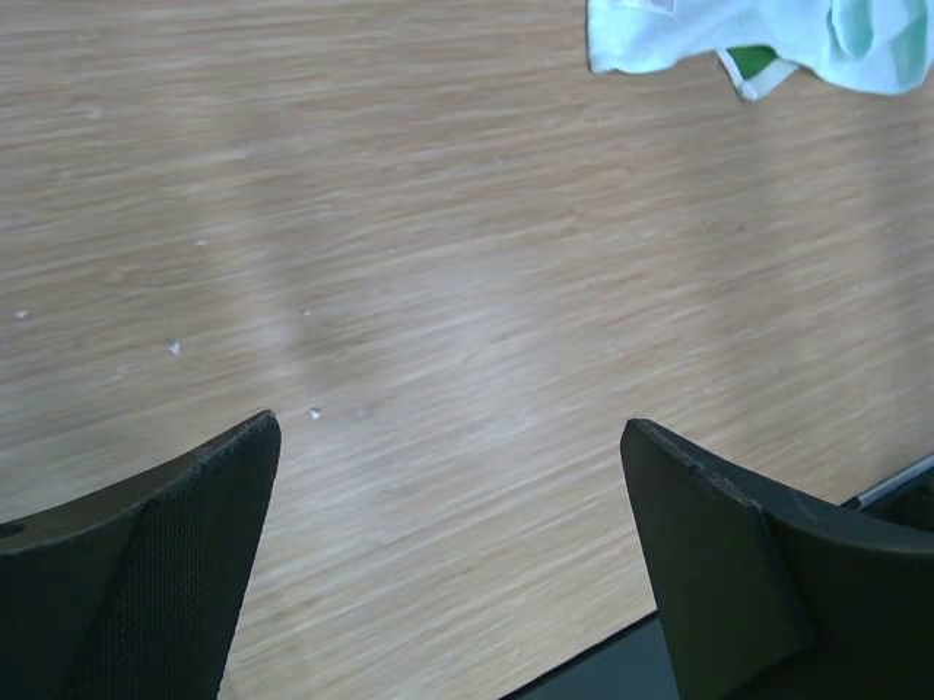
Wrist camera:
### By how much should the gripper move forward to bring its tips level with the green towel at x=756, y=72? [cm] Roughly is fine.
33

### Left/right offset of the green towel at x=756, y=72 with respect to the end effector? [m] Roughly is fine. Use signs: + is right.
+0.21

